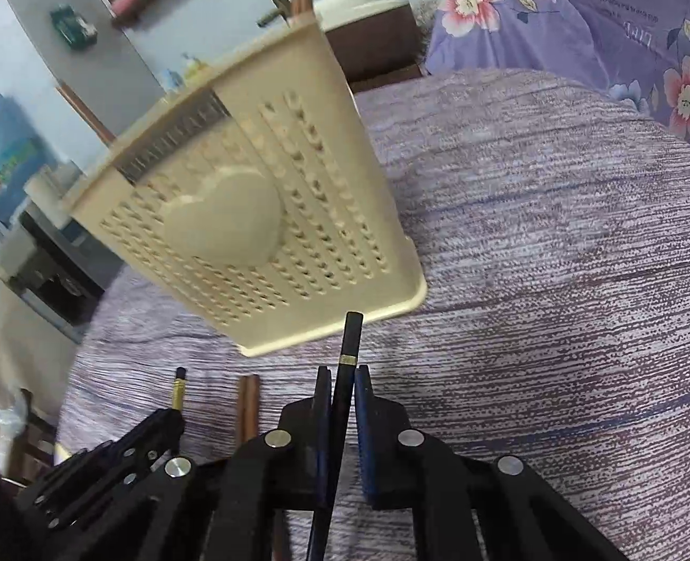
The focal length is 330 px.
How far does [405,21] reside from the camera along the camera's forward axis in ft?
1.482

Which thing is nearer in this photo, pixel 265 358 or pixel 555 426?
pixel 555 426

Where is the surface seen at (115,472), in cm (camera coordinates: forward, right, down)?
(10.5, -10.9, 9.0)

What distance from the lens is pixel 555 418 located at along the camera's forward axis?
0.114 m

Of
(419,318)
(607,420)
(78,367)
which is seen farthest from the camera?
(78,367)

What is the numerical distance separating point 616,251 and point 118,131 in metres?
1.105

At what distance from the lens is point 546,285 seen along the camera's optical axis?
0.510ft

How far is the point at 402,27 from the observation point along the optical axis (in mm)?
457

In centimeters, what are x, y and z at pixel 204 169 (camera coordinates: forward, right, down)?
(10.9, -5.3, -4.2)

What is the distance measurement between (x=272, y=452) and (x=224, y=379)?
0.155 meters

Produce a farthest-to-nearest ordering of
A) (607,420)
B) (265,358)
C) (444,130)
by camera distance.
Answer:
(444,130)
(265,358)
(607,420)

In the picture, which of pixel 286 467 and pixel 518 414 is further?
pixel 518 414

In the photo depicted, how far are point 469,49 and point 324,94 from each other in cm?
56.2

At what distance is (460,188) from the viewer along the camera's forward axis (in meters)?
0.230

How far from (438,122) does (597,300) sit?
9.94 inches

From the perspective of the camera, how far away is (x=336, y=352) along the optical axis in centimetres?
18.6

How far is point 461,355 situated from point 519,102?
289 mm

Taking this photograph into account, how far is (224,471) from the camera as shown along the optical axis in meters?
0.067

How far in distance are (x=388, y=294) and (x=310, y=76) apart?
0.395ft

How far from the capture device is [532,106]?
0.262m

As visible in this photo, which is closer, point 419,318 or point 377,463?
point 377,463

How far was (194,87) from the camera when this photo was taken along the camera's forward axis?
84 millimetres

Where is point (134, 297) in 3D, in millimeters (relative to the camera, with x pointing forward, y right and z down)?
(358, -273, 20)
